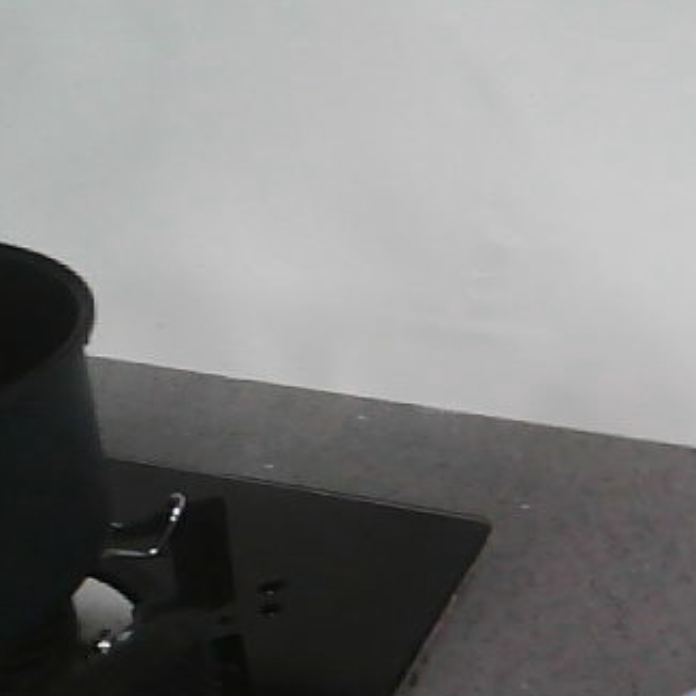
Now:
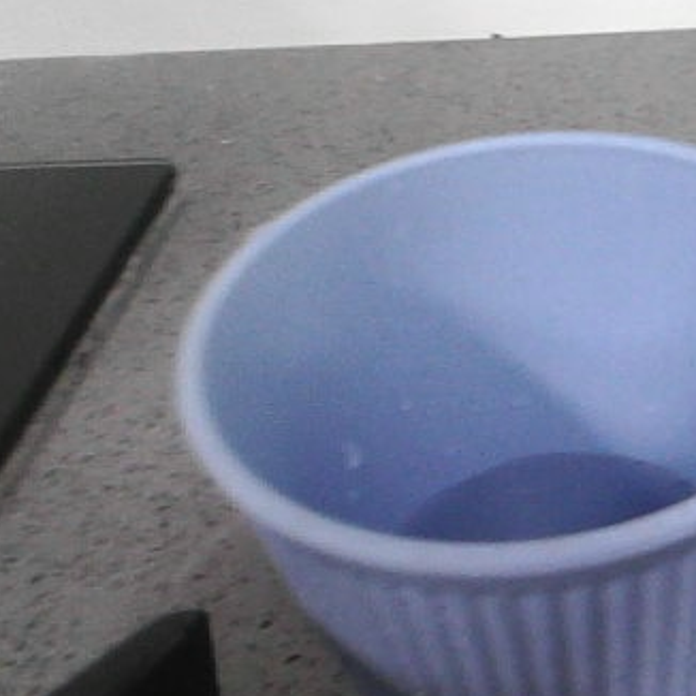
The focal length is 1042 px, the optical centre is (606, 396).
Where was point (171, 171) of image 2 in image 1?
[488, 528]
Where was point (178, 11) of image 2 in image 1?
[504, 391]
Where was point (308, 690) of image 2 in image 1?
out of view
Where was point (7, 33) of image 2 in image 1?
[376, 381]
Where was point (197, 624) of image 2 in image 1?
on the gripper
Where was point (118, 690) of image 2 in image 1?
on the gripper
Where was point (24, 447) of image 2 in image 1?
out of view
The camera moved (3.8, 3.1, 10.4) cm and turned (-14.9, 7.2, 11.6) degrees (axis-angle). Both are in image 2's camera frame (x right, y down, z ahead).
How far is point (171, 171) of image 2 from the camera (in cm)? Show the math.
Same point in image 1: (488, 528)
Lens distortion: small
Corrected for the turn = (488, 528) rotated by (14.9, -7.2, -11.6) degrees = (355, 292)
Parallax in x = 355 − 171 = 184 px
Pixels from centre = 355 − 606 = -251 px
Depth = (focal length × move right − pixels from centre × move ahead) / parallax = (1042 × 3.8 − (-251) × 10.4) / 184 = (3959.6 − (-2610.4)) / 184 = 6570 / 184 = 35.7 cm
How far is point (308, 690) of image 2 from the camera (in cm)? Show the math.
Same point in image 1: out of view, so can't triangulate
Estimated depth ≈ 21.2 cm
